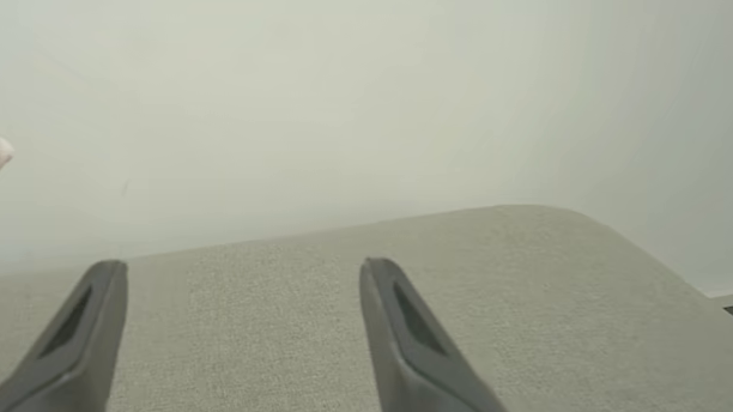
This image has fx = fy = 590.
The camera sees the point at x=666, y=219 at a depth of 79.3 cm.
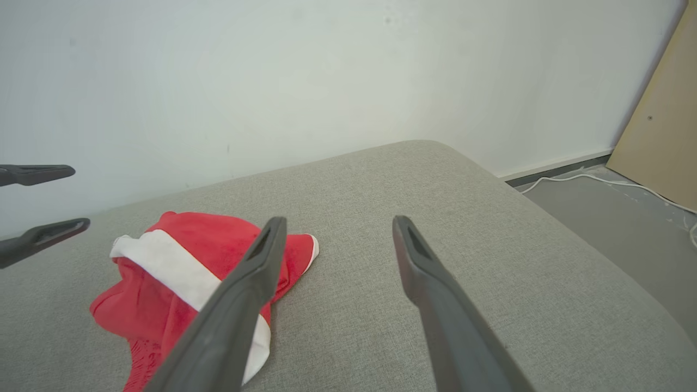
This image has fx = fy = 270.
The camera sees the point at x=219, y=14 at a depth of 44.1 cm.
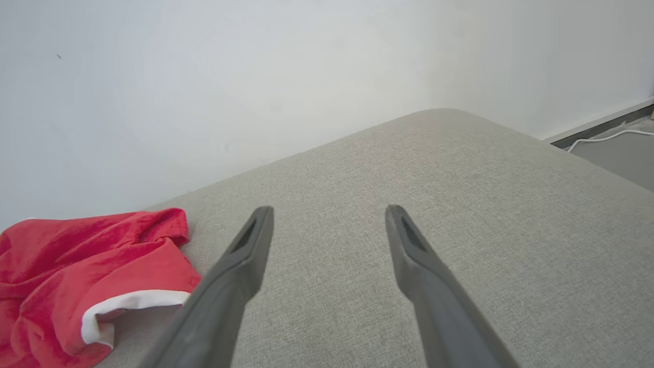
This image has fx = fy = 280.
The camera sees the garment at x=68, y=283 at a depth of 21.3 cm.
